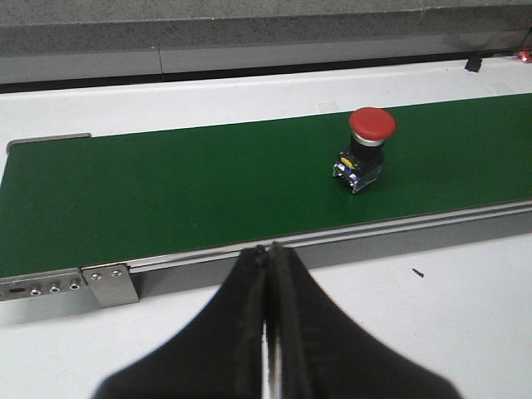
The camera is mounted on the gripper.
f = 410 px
Query: If you cropped inward from the left edge of this photo, which would be cut off first, the red button located at <371, 124> or the green conveyor belt located at <111, 199>?
Result: the green conveyor belt
Query: Nudge the green conveyor belt located at <111, 199> a little leftward in the picture: are the red button located at <371, 124> and the green conveyor belt located at <111, 199> then further apart or closer together?
Result: further apart
